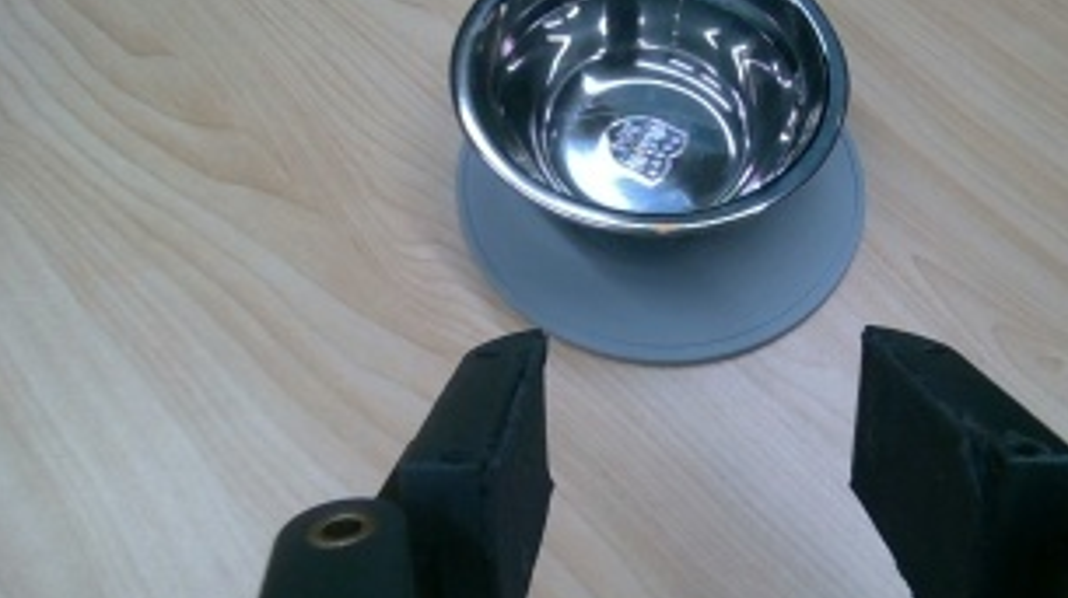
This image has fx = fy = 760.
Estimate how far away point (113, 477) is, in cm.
25.0
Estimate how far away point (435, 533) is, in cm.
7.2
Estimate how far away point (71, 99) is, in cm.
31.1
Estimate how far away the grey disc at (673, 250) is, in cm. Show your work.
True size ≈ 14.3 cm
Edges: (479, 256), (857, 245)
Size in the image = √((857 - 479)² + (256 - 245)²) = 378 px
Depth = focal length × true size / size in the image = 760 × 14.3 / 378 = 28.8 cm
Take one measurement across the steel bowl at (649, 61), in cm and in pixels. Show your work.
True size ≈ 13.4 cm
Edges: (453, 82), (845, 82)
Size in the image = 845 - 453 = 392 px
